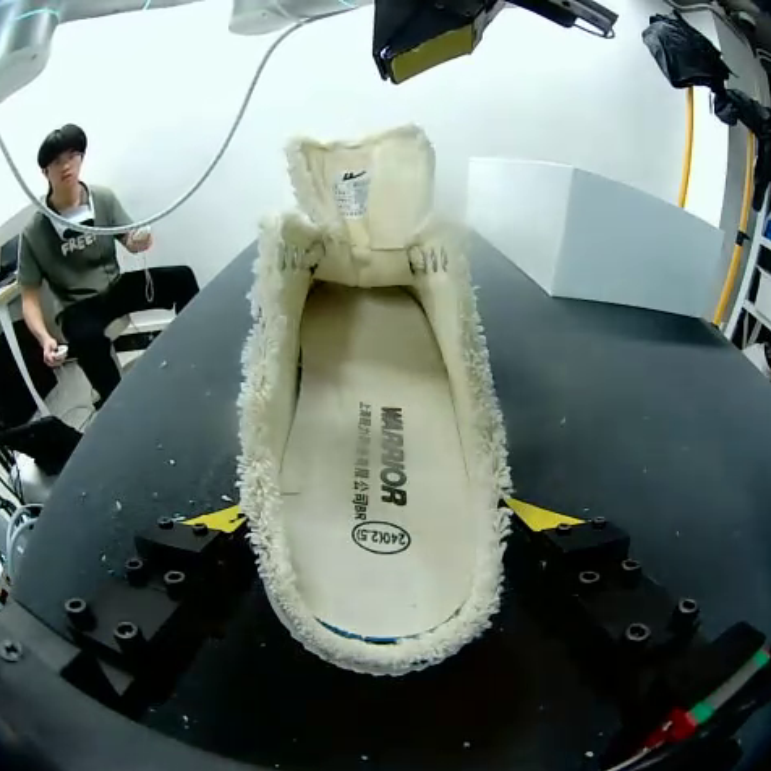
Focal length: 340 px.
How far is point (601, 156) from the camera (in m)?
1.035
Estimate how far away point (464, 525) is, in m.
0.099
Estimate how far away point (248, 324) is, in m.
0.260
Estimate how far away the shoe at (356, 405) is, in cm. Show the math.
True span ≈ 8.4 cm
Edge pixels: (240, 418), (493, 391)
Apparent span = sqrt((493 - 240)^2 + (418 - 391)^2) = 254 px
Distance = focal length * true span / apparent span = 340 * 8.4 / 254 = 11.2 cm
